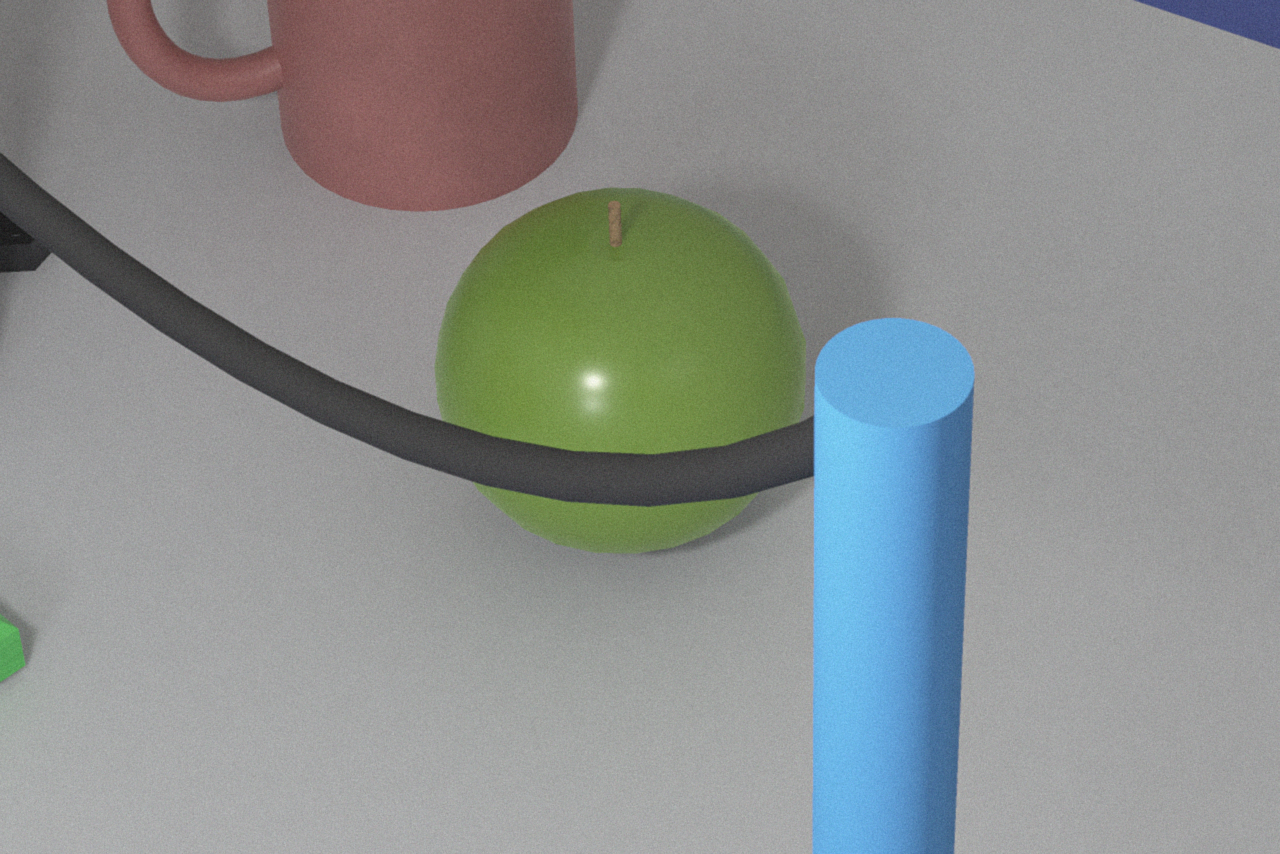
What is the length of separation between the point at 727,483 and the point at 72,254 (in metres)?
0.141

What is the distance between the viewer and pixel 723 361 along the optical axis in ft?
2.702

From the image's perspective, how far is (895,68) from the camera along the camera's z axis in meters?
0.980

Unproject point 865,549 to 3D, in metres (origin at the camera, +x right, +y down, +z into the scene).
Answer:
(0.025, 0.014, 0.456)

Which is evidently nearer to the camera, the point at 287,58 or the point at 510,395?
the point at 510,395

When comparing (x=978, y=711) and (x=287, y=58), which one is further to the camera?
(x=287, y=58)

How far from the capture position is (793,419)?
845 mm

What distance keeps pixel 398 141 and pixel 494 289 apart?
0.110 meters

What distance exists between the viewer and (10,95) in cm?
98.1

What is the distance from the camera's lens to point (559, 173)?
0.956 m

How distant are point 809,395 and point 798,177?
2.87 inches

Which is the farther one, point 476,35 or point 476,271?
point 476,35

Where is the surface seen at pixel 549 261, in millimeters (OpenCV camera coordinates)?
(-18, -33, 830)

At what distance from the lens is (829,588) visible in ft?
1.526

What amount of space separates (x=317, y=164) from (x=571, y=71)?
6.3cm

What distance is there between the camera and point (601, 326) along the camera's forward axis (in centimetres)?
82.0

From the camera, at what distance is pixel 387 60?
0.917 m

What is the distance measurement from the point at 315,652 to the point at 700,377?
0.101 meters

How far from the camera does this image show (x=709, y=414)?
82.3 centimetres

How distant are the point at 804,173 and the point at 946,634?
0.492m

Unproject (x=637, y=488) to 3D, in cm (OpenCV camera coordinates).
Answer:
(0.0, 0.7, 49.7)
